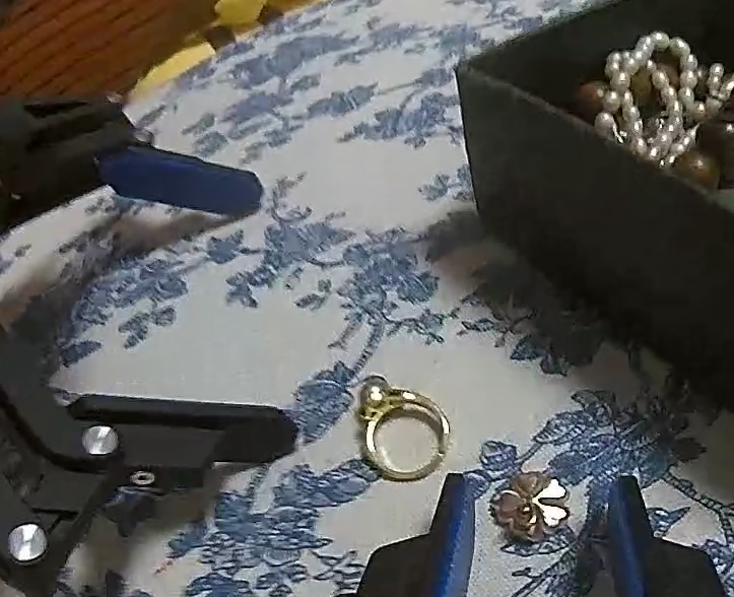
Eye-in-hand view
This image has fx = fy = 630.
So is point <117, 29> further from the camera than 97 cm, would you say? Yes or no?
No.
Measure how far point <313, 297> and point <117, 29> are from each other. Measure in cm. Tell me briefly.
A string stretched from point <313, 297> to point <117, 29> would measure 75.2 cm.
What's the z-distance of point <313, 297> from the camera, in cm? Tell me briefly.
The estimated depth of point <313, 297> from the camera is 19.1 cm.
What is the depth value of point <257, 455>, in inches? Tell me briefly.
Point <257, 455> has a depth from the camera of 6.0 in.
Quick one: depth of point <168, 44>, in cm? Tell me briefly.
The z-distance from the camera to point <168, 44> is 58.0 cm.
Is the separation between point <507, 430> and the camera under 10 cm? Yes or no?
No.
